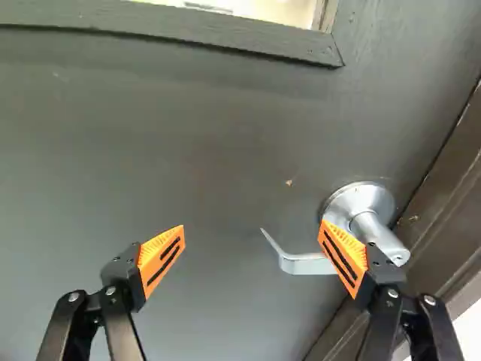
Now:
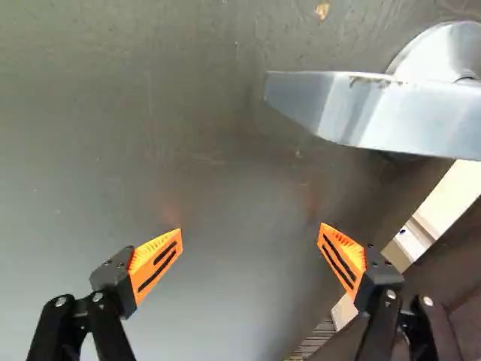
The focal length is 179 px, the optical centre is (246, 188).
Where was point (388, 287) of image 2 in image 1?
on the gripper
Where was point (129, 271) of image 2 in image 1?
moved
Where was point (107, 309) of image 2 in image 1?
on the gripper
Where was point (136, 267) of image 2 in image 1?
moved
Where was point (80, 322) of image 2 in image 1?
on the gripper
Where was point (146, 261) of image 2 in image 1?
moved
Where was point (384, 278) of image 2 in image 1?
on the gripper
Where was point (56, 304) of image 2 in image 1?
on the gripper
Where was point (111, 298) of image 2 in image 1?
on the gripper
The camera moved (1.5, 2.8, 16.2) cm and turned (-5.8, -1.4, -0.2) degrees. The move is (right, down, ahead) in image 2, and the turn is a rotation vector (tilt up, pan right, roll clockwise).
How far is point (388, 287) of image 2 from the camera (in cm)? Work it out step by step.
In image 1: it moves with the camera, so can't triangulate
Depth by eye ≈ 10.9 cm
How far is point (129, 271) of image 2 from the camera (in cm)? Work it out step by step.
In image 1: it moved, so can't triangulate
Depth by eye ≈ 11.4 cm
